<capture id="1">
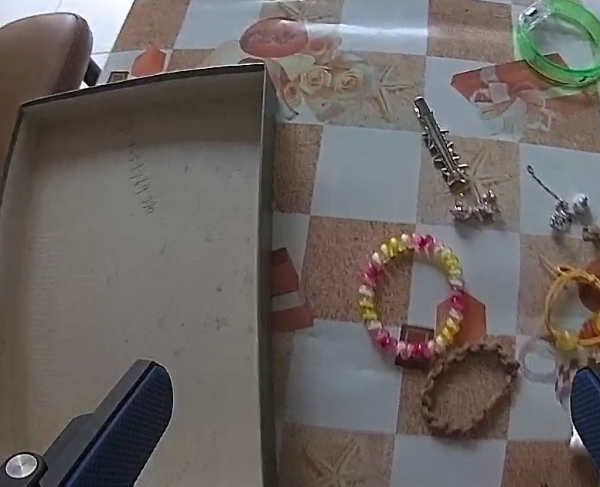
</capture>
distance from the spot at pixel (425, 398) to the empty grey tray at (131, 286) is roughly 0.199 m
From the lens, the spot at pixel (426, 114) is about 0.303 m away.
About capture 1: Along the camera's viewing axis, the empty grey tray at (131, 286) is 0.305 m out.
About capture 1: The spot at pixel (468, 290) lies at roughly 0.273 m from the camera.
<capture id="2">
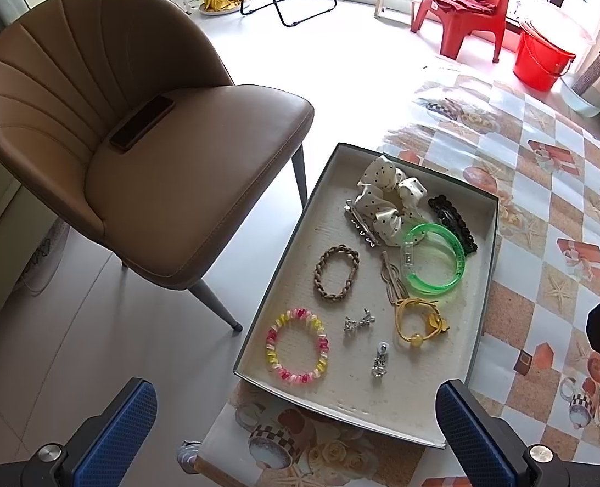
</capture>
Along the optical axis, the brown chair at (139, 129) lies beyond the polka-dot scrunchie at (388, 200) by 0.292 m.
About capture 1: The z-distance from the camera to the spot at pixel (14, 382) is 0.297 m.
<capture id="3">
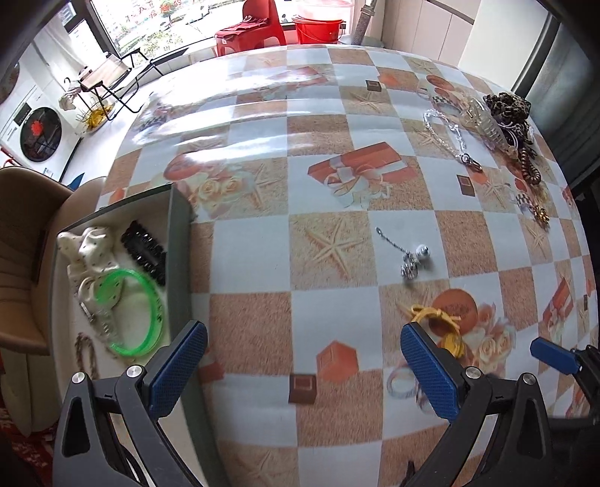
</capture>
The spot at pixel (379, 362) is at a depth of 0.153 m.
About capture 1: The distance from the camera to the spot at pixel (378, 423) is 0.263 m.
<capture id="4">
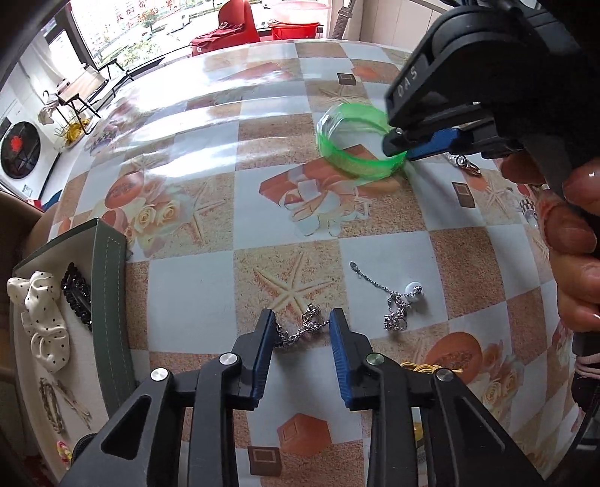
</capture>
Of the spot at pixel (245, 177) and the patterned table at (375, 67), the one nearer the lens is the spot at pixel (245, 177).
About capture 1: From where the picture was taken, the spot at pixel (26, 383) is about 0.301 m away.
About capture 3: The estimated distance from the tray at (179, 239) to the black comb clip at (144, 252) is 0.047 m.
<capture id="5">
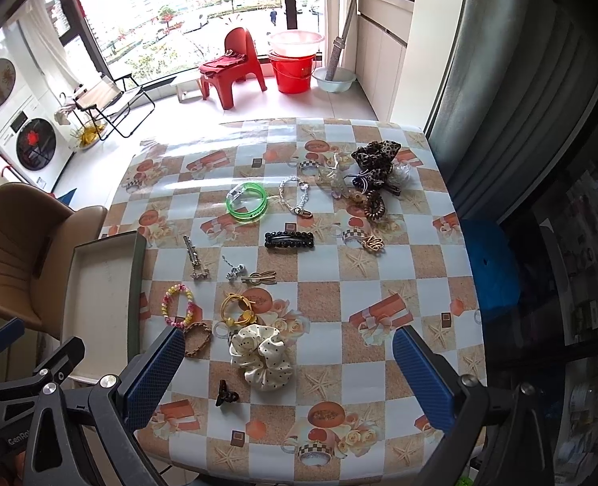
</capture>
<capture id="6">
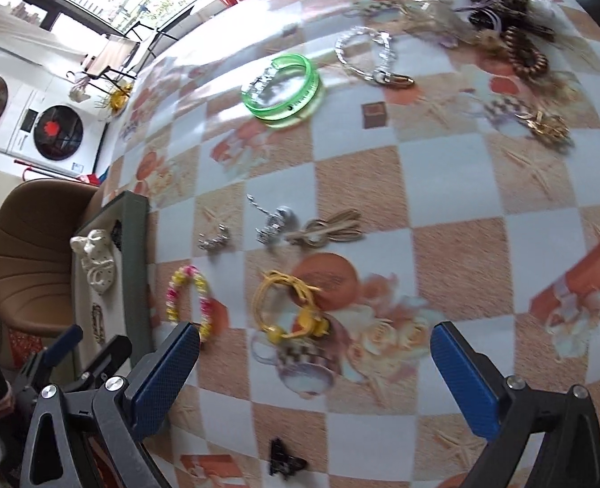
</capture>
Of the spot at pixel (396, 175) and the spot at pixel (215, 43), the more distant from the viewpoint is the spot at pixel (215, 43).
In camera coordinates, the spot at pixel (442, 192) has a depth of 0.164 m.
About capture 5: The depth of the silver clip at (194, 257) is 0.403 m.
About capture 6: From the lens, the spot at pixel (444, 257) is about 0.158 m away.
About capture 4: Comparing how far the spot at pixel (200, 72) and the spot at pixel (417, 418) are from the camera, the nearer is the spot at pixel (417, 418).
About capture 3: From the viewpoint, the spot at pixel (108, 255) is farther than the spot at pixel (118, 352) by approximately 0.030 m.
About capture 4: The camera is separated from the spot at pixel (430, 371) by 0.109 m.
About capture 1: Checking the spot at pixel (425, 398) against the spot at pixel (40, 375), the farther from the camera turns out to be the spot at pixel (40, 375).
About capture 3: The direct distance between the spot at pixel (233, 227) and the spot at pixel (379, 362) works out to 0.161 m.
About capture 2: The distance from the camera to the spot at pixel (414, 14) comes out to 1.544 m.
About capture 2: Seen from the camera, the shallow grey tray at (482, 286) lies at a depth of 0.328 m.
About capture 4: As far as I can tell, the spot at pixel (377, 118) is 0.179 m from the camera.
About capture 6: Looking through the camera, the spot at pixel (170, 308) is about 0.251 m away.
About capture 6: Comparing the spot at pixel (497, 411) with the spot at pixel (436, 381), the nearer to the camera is the spot at pixel (497, 411).
